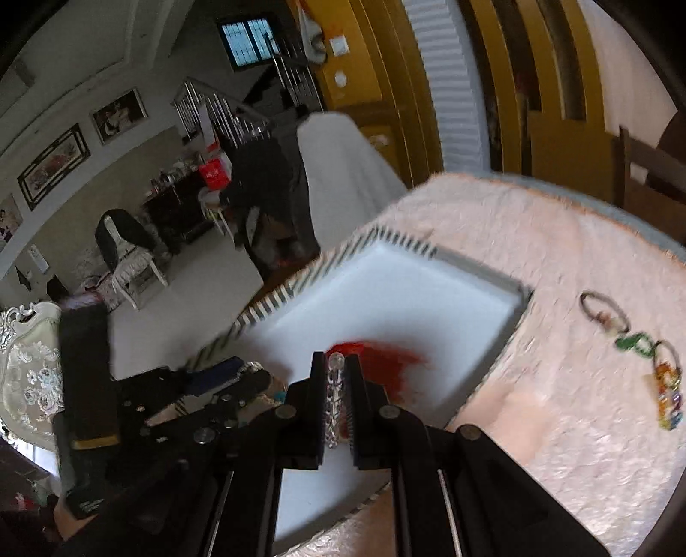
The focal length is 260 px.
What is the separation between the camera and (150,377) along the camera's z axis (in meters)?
0.164

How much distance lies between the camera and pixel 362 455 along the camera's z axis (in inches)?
2.56

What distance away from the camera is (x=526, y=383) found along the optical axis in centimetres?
17.0

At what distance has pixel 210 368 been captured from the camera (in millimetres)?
191

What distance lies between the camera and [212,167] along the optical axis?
2292mm

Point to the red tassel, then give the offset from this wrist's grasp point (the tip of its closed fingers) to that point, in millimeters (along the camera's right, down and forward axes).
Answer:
(386,360), offset (49, 25, 100)

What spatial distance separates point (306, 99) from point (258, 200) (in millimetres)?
2879

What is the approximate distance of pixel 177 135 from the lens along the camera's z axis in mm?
2962

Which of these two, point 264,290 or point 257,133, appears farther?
point 257,133

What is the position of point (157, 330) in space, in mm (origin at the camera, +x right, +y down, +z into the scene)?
(-1437, 313, 1824)

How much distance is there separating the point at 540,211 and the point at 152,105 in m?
4.523

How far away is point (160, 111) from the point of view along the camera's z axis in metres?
2.591

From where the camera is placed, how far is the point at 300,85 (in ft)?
8.623

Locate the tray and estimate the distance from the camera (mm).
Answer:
[386, 239], 350 mm

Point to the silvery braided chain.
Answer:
(335, 403)

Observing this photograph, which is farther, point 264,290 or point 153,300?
point 153,300

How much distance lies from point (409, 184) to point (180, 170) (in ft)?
10.769

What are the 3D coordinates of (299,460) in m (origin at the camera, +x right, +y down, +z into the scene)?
(-0.009, 0.049, 0.065)

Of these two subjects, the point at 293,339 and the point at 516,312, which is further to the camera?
the point at 293,339

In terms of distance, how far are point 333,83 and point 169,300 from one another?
2.163 metres
